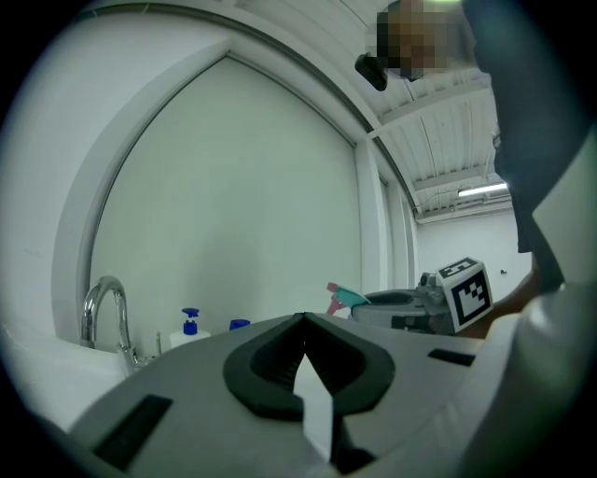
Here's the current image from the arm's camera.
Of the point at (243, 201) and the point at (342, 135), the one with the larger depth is the point at (342, 135).
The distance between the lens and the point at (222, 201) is 498 millimeters.
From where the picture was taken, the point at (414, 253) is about 2315 millimeters away.
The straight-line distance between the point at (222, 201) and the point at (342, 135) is 1520 millimeters.
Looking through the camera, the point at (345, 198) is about 1115 millimeters away.
